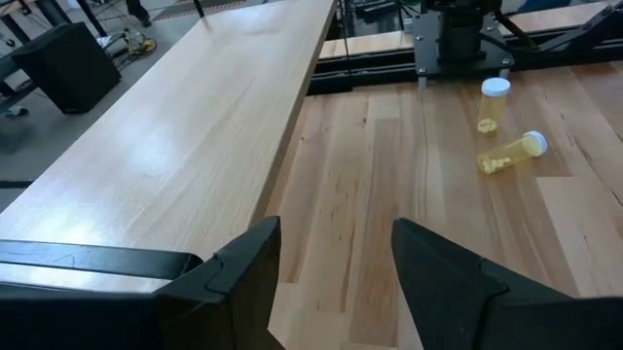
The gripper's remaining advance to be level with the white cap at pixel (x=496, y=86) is 24.3 centimetres.
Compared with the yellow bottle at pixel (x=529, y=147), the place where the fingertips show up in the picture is lower.
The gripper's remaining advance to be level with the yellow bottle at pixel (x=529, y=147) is 21.2 centimetres.
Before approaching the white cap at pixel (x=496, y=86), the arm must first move 18.0 centimetres right and 3.4 centimetres up.
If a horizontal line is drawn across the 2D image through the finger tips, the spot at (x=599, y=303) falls below it.
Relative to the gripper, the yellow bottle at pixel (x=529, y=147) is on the right.
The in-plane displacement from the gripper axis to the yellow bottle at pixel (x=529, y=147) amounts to 20.7 centimetres right and 2.4 centimetres down.
